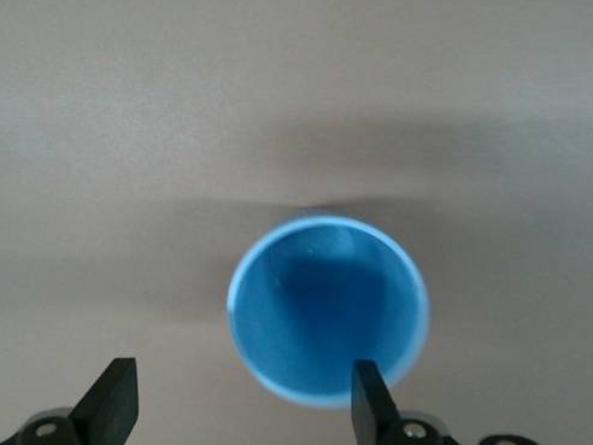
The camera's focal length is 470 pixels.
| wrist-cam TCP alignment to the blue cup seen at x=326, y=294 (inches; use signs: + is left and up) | -1.6, +0.3 |
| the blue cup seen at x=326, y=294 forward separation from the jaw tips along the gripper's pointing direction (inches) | 4.4 |
